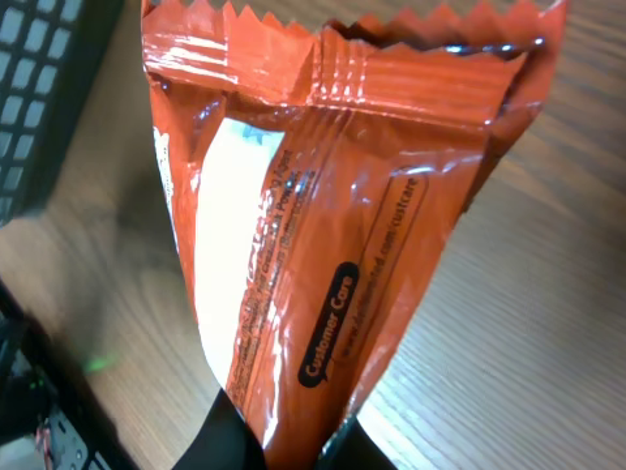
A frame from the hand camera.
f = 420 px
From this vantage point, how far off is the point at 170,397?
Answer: It's 37.3 centimetres away.
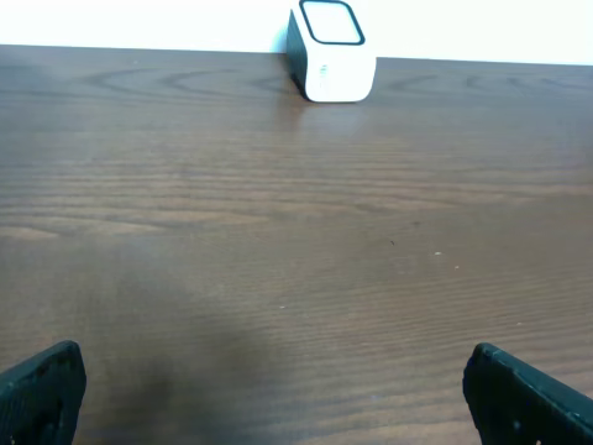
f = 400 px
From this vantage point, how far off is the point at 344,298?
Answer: It's 28.7 centimetres away.
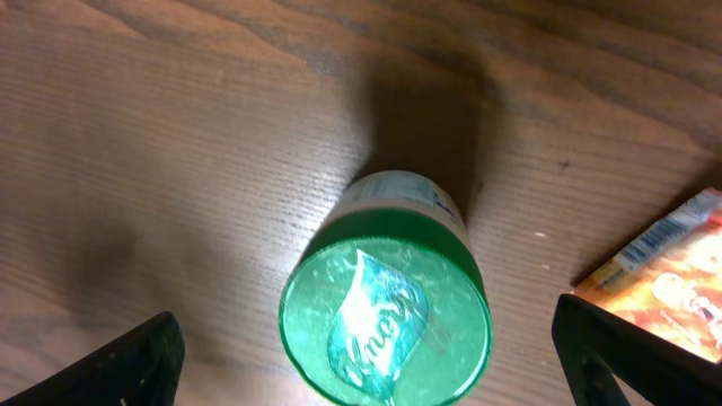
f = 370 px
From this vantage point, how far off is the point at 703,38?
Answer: It's 14.6 centimetres away.
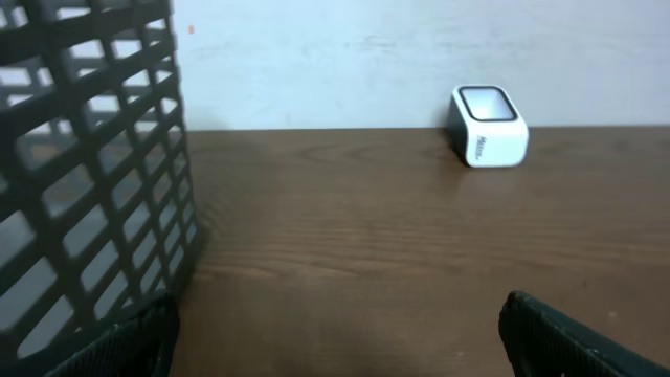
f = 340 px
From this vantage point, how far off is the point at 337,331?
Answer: It's 27.2 centimetres away.
